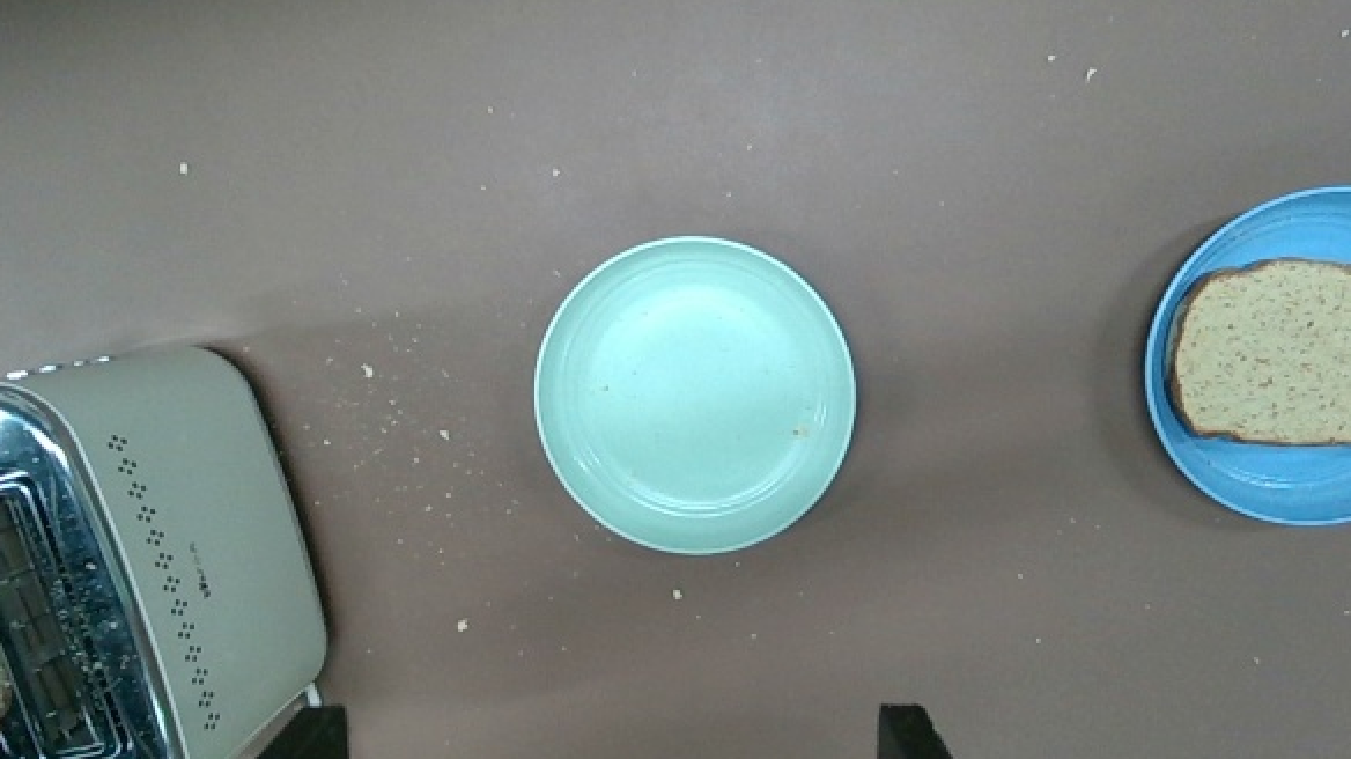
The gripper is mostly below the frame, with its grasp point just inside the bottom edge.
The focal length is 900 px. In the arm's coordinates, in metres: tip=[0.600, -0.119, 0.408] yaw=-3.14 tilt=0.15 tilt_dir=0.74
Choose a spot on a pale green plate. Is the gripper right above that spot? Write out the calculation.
Pale green plate: pixel (695, 392)
Where the gripper would land: (728, 362)
Gap right in the picture ≈ -0.021 m
Gap up in the picture ≈ -0.018 m
Picture right, in the arm's axes = (cos(yaw), sin(yaw)) = (cos(-3.14), sin(-3.14)) = (-1.000, -0.002)
Picture up, in the arm's axes = (-sin(yaw), cos(yaw)) = (0.002, -1.000)
Move = gap right × picture right + gap up × picture up = -0.021 × (-1.000, -0.002) + (-0.018) × (0.002, -1.000) = (0.021, 0.018) m
Target = tip + move = (0.600, -0.119) + (0.021, 0.018) = (0.621, -0.101) m
Length of the move = √(0.021² + 0.018²) = 0.028 m
Lined up (within 0.02 m)? 0.028 ≥ 0.02, so no
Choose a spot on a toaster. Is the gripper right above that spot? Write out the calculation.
Toaster: pixel (107, 500)
Where the gripper would land: (728, 362)
Gap right in the picture ≈ -0.297 m
Gap up in the picture ≈ -0.041 m
Picture right, in the arm's axes = (cos(yaw), sin(yaw)) = (cos(-3.14), sin(-3.14)) = (-1.000, -0.002)
Picture up, in the arm's axes = (-sin(yaw), cos(yaw)) = (0.002, -1.000)
Move = gap right × picture right + gap up × picture up = -0.297 × (-1.000, -0.002) + (-0.041) × (0.002, -1.000) = (0.297, 0.042) m
Target = tip + move = (0.600, -0.119) + (0.297, 0.042) = (0.897, -0.077) m
Length of the move = √(0.297² + 0.042²) = 0.300 m
Lined up (within 0.02 m)? 0.300 ≥ 0.02, so no
